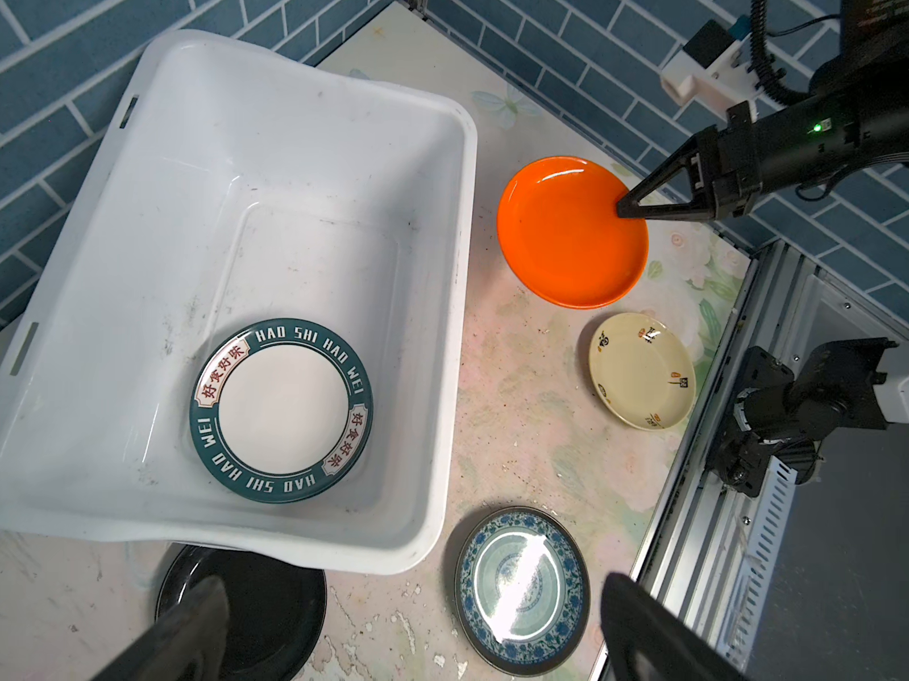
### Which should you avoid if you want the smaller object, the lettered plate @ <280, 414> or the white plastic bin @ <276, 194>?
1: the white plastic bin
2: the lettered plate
1: the white plastic bin

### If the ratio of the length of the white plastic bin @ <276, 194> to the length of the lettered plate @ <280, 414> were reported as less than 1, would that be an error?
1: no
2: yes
2: yes

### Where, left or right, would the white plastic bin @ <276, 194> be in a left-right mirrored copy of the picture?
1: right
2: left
1: right

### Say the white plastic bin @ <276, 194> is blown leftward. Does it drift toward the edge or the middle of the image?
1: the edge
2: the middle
1: the edge

